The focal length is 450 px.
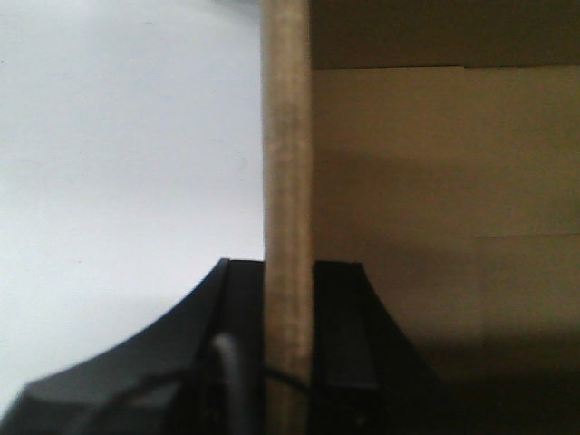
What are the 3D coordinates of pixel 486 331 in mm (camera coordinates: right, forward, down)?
(137, 300, 89)

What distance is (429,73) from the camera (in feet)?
1.111

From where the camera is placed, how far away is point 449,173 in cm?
30.7

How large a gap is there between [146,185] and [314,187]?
0.151 metres

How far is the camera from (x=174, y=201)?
0.387 metres

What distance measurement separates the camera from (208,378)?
7.4 cm

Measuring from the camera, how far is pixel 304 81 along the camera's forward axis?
0.080m

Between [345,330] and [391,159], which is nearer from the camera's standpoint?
[345,330]

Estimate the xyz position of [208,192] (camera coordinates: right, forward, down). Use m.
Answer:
(-0.061, 0.393, -0.004)

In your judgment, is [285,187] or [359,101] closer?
[285,187]

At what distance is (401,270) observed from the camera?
0.303m

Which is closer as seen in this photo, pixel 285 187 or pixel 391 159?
pixel 285 187

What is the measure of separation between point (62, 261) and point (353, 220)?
236mm

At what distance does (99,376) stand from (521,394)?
0.317 m

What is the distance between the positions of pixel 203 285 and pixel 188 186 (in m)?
0.301

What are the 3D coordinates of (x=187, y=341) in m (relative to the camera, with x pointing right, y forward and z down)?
(-0.016, 0.077, 0.025)

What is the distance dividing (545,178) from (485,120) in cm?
5.8

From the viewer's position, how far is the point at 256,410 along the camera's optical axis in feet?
0.263

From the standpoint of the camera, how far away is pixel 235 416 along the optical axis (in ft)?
0.246

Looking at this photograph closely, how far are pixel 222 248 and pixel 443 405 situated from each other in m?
0.330

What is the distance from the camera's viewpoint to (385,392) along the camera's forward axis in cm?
7.1

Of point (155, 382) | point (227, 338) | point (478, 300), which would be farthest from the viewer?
point (478, 300)

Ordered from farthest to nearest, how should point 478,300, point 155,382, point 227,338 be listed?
1. point 478,300
2. point 227,338
3. point 155,382
